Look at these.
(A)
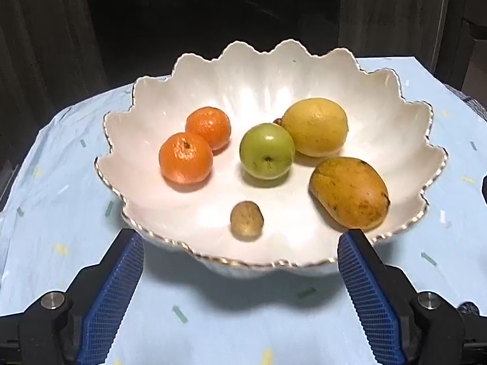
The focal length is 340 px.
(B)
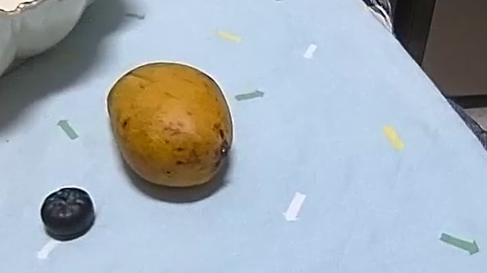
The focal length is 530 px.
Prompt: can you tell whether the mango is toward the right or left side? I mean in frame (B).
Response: left

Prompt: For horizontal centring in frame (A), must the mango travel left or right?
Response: left

